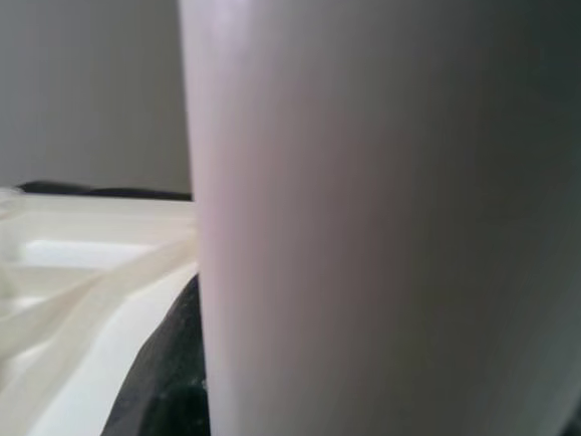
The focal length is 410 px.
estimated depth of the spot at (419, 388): 0.06 meters
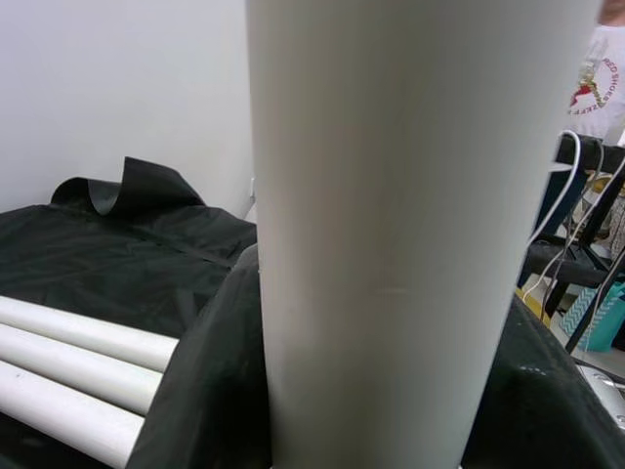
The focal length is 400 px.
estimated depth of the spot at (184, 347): 0.06 meters
